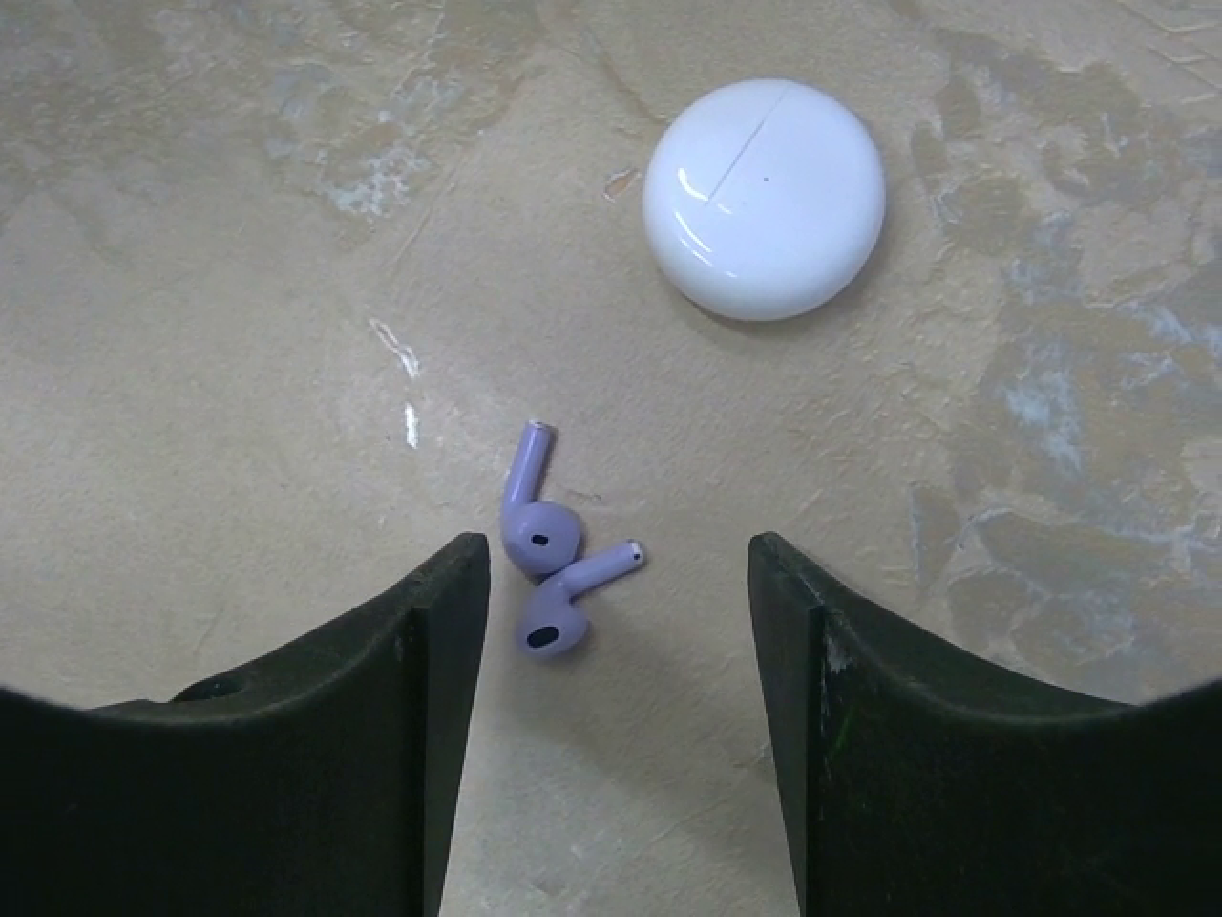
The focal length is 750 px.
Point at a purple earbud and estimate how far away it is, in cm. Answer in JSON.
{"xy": [554, 625], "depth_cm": 15.0}
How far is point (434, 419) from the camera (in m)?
0.171
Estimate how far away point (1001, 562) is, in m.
0.157
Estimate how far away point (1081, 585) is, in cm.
15.5
